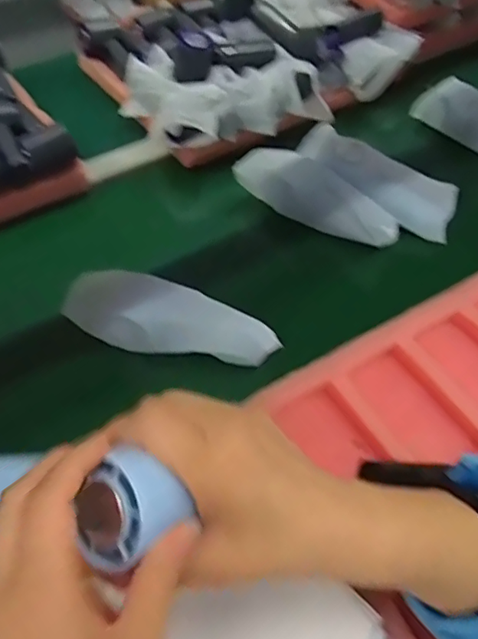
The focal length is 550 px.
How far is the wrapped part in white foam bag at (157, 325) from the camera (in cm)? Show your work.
Endpoints: (69, 290), (270, 356)
Actual size ≈ 19.9 cm
Apparent size = √((270 − 69)² + (356 − 290)²) = 212 px
Depth = focal length × actual size ÷ apparent size = 550 × 19.9 ÷ 212 = 51.6 cm
